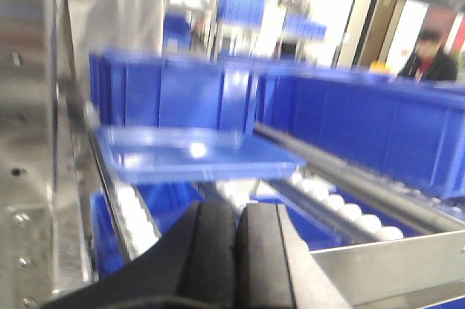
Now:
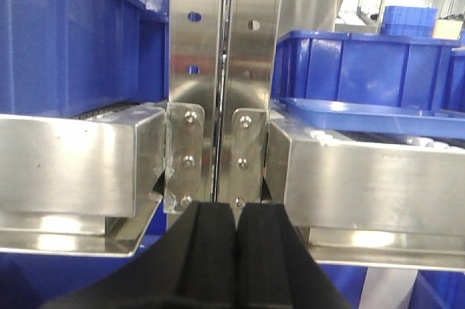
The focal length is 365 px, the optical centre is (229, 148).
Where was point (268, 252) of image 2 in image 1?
on the gripper
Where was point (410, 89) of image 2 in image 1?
[227, 113]
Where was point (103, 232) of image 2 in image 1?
out of view
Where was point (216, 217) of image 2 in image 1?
on the gripper
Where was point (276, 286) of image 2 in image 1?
on the gripper
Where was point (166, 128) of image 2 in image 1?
out of view
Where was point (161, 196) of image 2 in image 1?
out of view
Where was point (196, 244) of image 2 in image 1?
on the gripper
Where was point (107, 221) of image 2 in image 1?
out of view
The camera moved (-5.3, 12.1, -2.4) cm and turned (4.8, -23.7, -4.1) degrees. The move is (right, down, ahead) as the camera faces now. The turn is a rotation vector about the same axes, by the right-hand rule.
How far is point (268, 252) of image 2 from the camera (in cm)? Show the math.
Same point in image 1: it moves with the camera, so can't triangulate
Estimated depth: about 8.6 cm
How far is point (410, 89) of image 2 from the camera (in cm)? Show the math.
Same point in image 1: (227, 113)
Lens distortion: small
Corrected for the turn = (227, 113) rotated by (-4.8, 23.7, 4.1) degrees = (388, 148)
Shift in y = 148 - 89 = 59 px
Pixels from centre = 148 - 148 = 0 px
Depth = (focal length * move down - pixels from centre * move ahead) / shift = (365 * 12.1 - 0 * (-2.4)) / 59 = (4416.5 - 0) / 59 = 4416.5 / 59 = 74.9 cm
